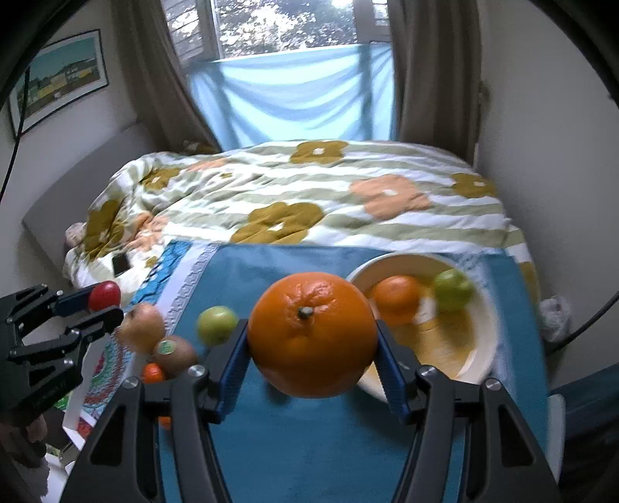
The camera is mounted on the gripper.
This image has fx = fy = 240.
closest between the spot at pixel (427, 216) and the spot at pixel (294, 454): spot at pixel (294, 454)
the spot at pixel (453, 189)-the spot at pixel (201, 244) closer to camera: spot at pixel (201, 244)
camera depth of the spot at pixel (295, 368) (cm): 8
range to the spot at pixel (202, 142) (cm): 142
